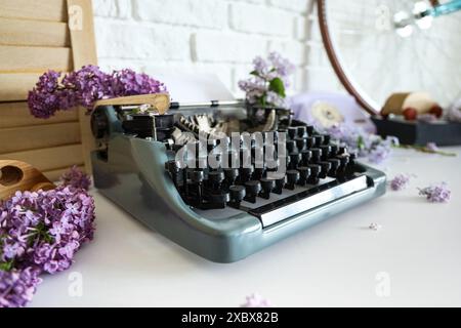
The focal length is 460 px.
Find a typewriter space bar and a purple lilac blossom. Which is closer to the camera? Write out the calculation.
Typewriter space bar: at (307, 200), depth ~ 50.1 cm
Purple lilac blossom: at (86, 89), depth ~ 59.4 cm
Depths: 50.1 < 59.4
Closer to the camera: typewriter space bar
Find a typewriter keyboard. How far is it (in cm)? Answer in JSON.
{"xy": [263, 172], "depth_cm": 53.6}
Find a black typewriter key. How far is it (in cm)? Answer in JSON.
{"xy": [195, 186], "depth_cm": 48.6}
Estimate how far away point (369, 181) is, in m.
0.581
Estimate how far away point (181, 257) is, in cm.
45.3
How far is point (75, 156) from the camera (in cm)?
69.6
